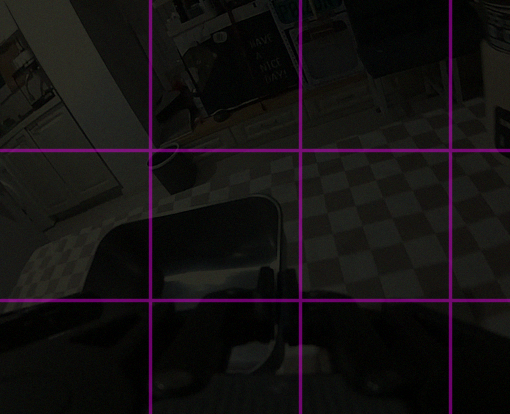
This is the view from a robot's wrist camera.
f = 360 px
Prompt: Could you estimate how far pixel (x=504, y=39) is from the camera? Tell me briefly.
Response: Close to 27.2 cm.

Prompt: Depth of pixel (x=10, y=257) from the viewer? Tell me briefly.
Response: Around 110.6 cm.

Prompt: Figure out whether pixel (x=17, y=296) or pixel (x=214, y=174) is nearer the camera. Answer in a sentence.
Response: Pixel (x=17, y=296) is closest.

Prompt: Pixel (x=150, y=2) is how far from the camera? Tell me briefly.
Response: Approximately 203.1 cm.

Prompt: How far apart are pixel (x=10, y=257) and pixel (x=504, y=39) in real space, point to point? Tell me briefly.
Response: Just about 149.7 cm.

